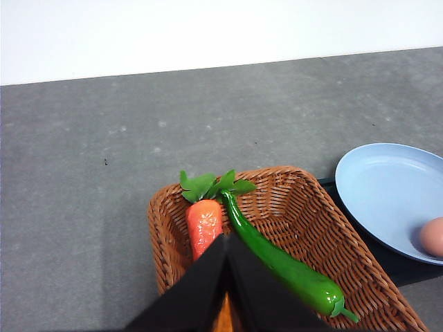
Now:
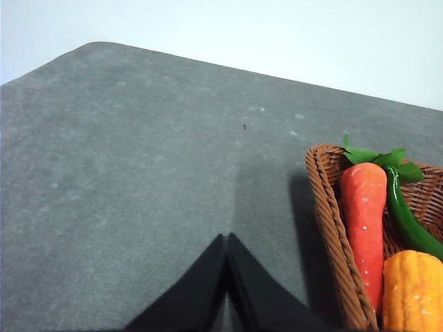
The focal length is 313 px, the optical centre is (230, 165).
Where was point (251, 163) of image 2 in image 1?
[115, 210]
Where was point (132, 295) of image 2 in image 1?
out of view
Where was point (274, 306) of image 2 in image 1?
on the gripper
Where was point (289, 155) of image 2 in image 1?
[154, 182]
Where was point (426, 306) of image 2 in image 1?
out of view
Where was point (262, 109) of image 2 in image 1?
[123, 129]
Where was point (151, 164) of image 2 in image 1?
[9, 259]
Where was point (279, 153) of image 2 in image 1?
[143, 183]
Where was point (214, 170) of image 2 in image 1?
[77, 237]
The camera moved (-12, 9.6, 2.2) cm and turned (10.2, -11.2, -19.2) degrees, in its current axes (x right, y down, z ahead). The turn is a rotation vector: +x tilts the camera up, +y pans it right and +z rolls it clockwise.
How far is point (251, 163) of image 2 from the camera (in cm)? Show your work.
Match in image 1: (115, 210)
Lens distortion: small
Without the rotation = (115, 210) rotated by (-10.2, 11.2, 19.2) degrees = (160, 234)
Parallax in x = 160 - 251 = -91 px
Pixels from centre = 160 - 230 = -70 px
Depth = (focal length * move right - pixels from centre * move ahead) / parallax = (313 * (-12) - (-70) * 2.2) / (-91) = (-3756 - (-154)) / (-91) = -3602 / (-91) = 39.6 cm
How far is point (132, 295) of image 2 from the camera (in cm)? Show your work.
Match in image 1: out of view, so can't triangulate
Depth by eye: about 22.6 cm
